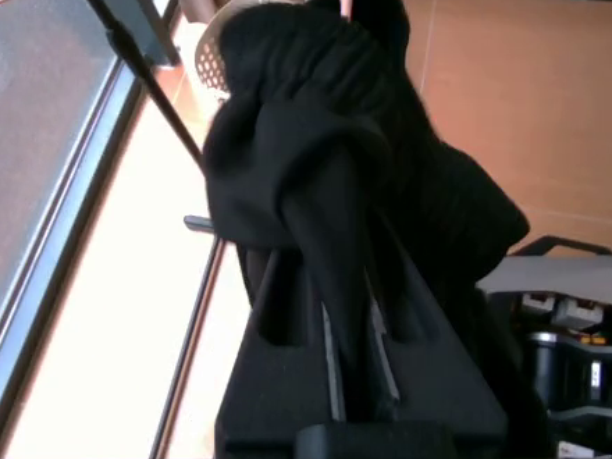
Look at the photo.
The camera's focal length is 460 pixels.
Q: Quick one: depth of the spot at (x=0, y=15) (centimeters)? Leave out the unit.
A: 108.4
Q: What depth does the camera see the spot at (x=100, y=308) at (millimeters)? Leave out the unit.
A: 1339
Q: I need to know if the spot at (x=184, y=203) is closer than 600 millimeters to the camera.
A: no
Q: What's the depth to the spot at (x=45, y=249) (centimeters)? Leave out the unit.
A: 137.4
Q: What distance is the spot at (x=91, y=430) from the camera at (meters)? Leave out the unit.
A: 1.216
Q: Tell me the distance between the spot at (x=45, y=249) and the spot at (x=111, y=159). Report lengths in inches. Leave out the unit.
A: 14.2
